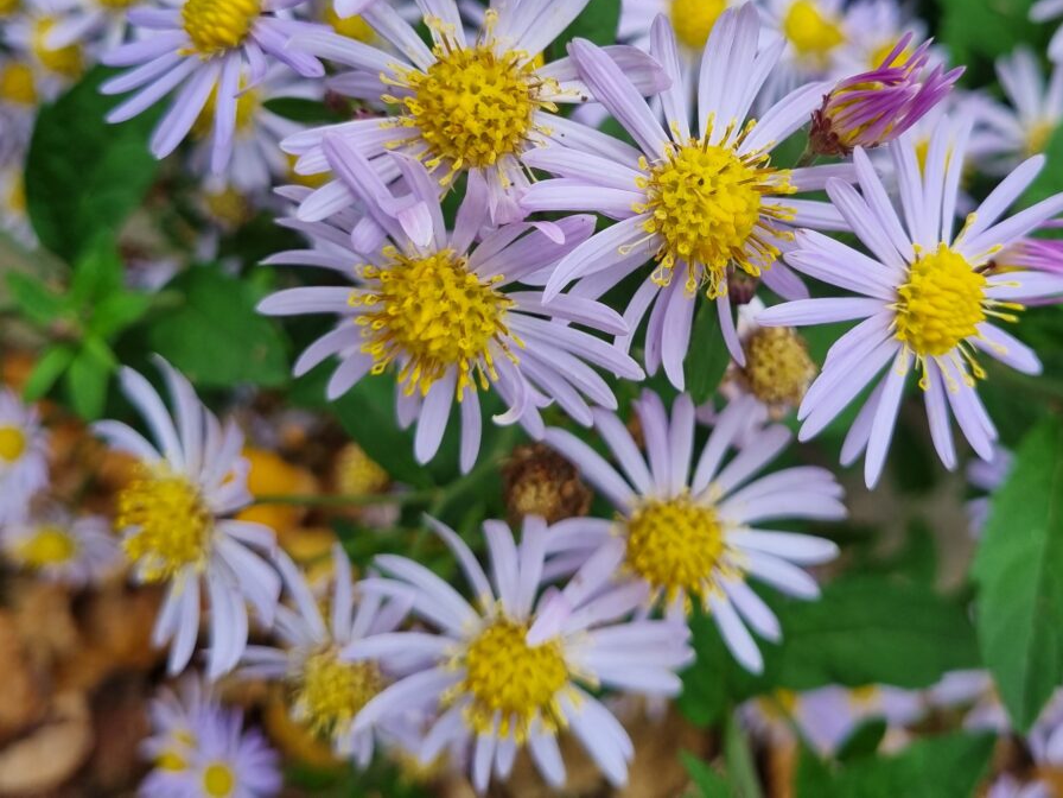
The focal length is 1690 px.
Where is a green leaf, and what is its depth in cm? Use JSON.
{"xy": [1044, 567], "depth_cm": 14.5}
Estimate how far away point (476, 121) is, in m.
0.123
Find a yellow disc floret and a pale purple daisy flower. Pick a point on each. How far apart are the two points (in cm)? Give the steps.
Yellow disc floret: pixel (712, 213), depth ≈ 11.9 cm
Pale purple daisy flower: pixel (685, 184), depth ≈ 12.1 cm
Difference across the image ≈ 0.3 cm
Depth difference = 12.1 − 11.9 = 0.2 cm
Total distance = √(difference across the image² + depth difference²) = √(0.3² + 0.2²) = 0.4 cm
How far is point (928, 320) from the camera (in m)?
0.126
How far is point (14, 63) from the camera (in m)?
0.190
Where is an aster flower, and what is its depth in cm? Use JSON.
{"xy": [449, 308], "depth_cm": 12.4}
